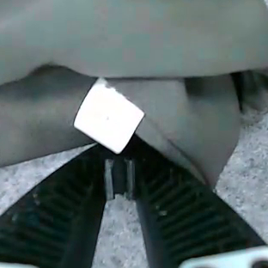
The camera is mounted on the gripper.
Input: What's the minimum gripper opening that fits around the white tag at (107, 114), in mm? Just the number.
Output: 21
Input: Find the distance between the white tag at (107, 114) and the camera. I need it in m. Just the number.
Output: 0.136
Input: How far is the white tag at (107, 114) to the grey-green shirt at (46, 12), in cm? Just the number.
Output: 4.0
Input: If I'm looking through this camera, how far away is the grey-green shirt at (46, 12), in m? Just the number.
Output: 0.121
